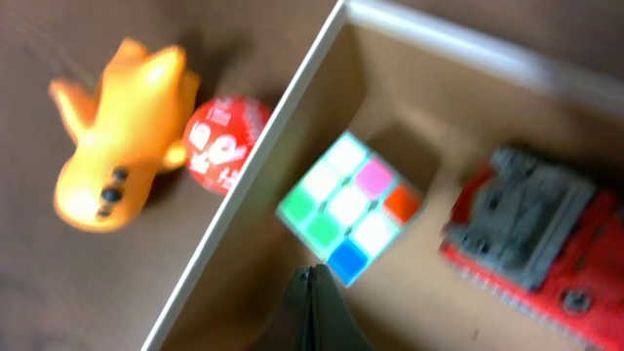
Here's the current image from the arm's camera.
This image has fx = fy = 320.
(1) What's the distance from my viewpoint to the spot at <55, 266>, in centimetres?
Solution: Approximately 28.4 cm.
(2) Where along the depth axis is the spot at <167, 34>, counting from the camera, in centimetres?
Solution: Approximately 28.5 cm.
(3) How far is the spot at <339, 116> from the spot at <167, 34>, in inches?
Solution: Approximately 7.6 in.
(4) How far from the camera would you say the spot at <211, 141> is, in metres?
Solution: Approximately 0.184 m.
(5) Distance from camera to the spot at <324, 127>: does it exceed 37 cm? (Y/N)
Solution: N.
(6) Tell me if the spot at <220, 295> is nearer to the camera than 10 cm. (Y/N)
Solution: N.
